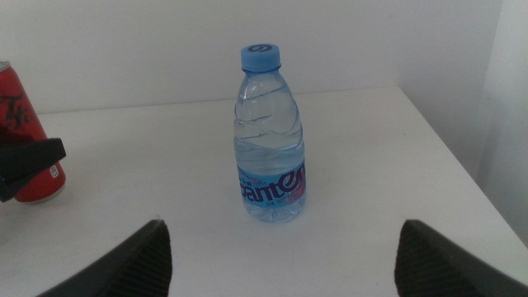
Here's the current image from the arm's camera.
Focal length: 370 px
* **L/R offset from the fingertips to the red can (mm; positive means right):** -258
* **the bottle near (268, 141) forward offset from fingertips along the approach axis (mm):** 201
* **end effector to the red can axial (mm):** 266
